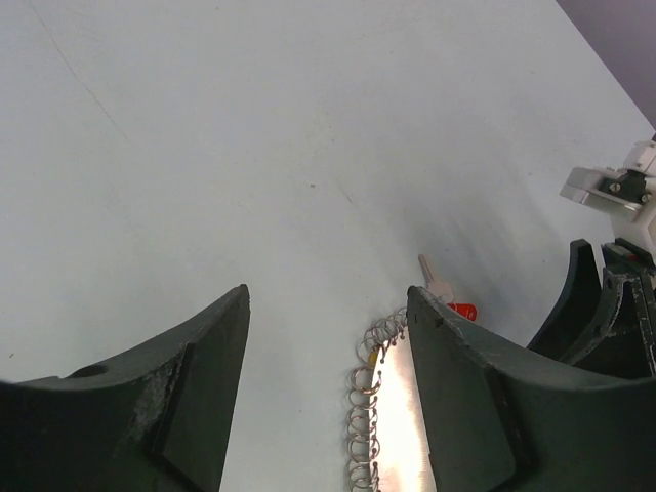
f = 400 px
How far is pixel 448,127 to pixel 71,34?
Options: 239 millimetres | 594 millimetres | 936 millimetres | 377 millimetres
377 millimetres
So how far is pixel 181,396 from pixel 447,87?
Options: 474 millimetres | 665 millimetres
474 millimetres
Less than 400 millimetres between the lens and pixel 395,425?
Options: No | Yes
Yes
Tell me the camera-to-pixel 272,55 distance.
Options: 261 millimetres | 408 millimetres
408 millimetres
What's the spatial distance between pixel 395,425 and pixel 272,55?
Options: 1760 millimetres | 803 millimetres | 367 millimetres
367 millimetres
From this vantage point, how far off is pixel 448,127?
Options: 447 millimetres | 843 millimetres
447 millimetres
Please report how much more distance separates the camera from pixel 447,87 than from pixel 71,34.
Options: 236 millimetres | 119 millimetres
119 millimetres
